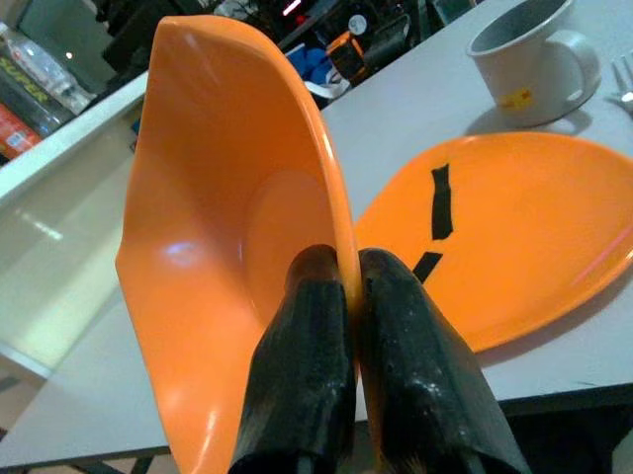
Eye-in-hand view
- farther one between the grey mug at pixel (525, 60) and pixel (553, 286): grey mug at pixel (525, 60)
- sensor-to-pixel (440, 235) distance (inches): 11.7
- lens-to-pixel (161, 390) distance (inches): 7.6
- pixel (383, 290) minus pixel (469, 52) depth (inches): -10.0
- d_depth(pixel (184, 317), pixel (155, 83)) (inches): 2.0
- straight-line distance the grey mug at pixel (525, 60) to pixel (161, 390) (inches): 12.8
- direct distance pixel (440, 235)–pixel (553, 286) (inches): 3.8
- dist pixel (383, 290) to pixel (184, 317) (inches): 6.3
